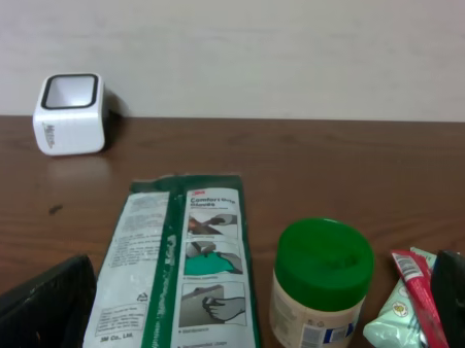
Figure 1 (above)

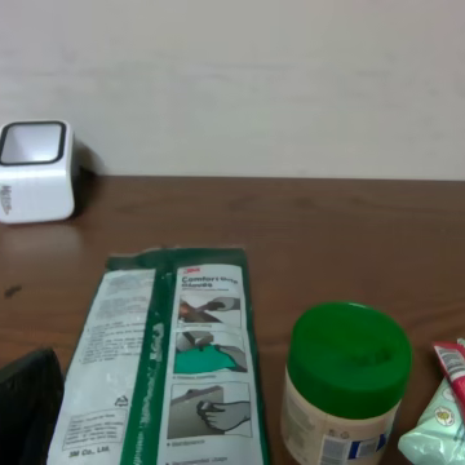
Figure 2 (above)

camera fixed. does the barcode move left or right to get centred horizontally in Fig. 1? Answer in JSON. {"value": "left"}
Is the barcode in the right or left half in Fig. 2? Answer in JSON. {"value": "right"}
